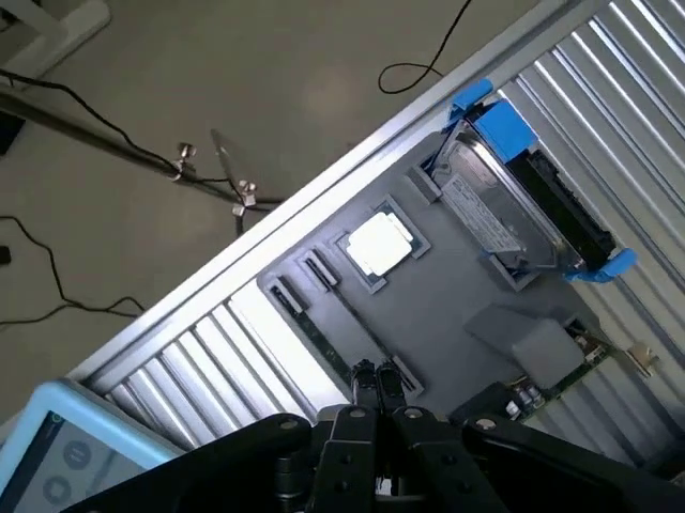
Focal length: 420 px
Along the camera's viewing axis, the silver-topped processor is 344mm out.
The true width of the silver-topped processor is 48mm.
